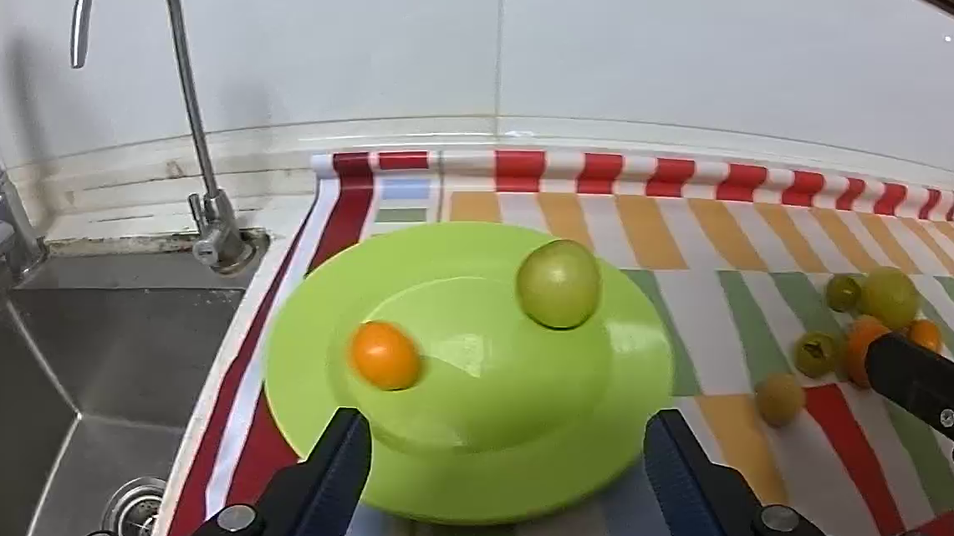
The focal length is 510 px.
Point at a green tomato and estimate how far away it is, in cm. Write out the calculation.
Location: (557, 278)
Edge pixels: (558, 240), (558, 329)
Apparent span = 329 - 240 = 89 px
Physical span: about 4.9 cm
Distance from the camera = focal length * physical span / apparent span = 510 * 4.9 / 89 = 28.1 cm
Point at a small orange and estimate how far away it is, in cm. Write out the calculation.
Location: (385, 357)
Edge pixels: (352, 339), (419, 373)
Apparent span = sqrt((419 - 352)^2 + (373 - 339)^2) = 75 px
Physical span: about 3.8 cm
Distance from the camera = focal length * physical span / apparent span = 510 * 3.8 / 75 = 25.8 cm
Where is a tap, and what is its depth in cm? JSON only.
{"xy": [218, 247], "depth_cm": 33.9}
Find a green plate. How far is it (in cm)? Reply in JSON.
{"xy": [520, 417], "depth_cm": 25.0}
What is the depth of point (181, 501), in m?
0.200
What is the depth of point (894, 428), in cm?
24.4
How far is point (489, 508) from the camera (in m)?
0.197
